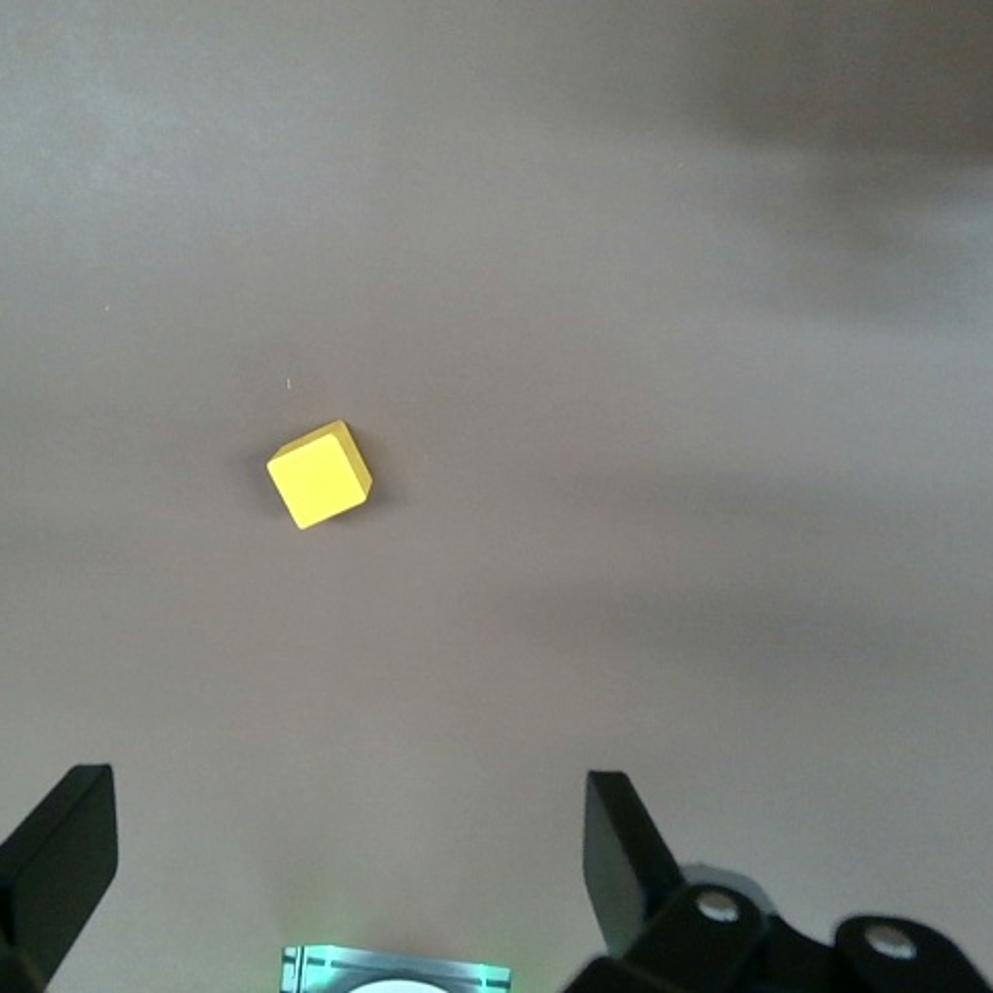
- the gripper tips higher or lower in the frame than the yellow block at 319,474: Lower.
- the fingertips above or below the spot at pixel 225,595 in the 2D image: Below.
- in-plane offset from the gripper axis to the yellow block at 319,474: 44 mm left, then 35 mm up.
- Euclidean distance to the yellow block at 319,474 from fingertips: 357 mm.
